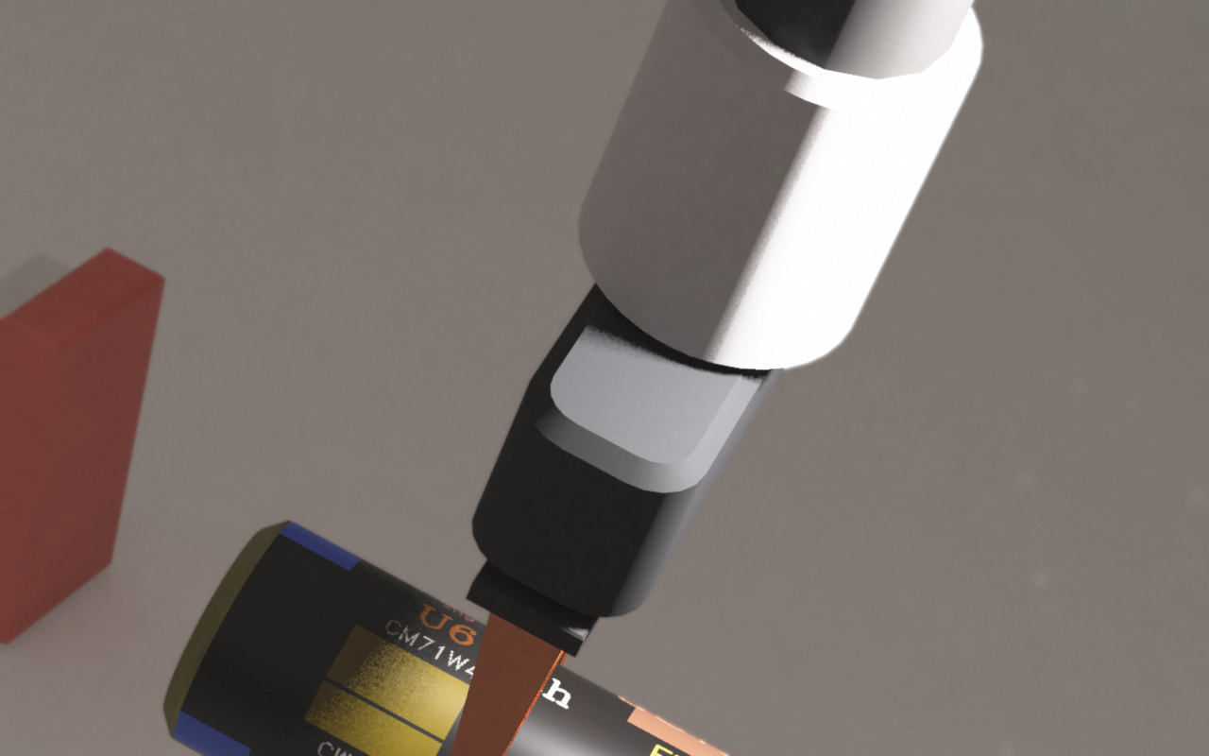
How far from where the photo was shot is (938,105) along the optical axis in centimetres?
74.2

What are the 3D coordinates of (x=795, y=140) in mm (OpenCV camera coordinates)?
(33, -41, 739)

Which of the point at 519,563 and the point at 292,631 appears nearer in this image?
the point at 519,563

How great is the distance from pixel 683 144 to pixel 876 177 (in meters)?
0.04

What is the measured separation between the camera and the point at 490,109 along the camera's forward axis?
291.7cm

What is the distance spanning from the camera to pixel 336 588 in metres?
0.89

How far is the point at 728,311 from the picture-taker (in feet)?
2.52

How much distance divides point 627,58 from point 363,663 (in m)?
2.15

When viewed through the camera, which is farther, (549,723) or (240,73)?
(240,73)

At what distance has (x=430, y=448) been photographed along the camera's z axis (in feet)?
8.47

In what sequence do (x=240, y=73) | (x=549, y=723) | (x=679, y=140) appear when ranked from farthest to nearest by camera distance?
(x=240, y=73)
(x=549, y=723)
(x=679, y=140)

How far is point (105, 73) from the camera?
9.341ft

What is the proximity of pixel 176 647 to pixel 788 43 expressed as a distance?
167.6 centimetres

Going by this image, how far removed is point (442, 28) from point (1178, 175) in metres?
0.54

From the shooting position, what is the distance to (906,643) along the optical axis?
2.52 m

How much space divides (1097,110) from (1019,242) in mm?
215

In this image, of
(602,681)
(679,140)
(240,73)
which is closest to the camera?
(679,140)

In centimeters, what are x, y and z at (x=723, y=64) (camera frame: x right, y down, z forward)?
(2.1, -5.4, 73.7)

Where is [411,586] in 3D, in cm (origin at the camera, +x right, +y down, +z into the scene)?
(-4.1, 4.4, 90.6)

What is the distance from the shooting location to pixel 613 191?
2.537ft

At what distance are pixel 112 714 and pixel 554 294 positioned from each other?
1.793ft

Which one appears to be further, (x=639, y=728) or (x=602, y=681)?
(x=602, y=681)

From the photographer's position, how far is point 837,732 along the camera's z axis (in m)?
2.44
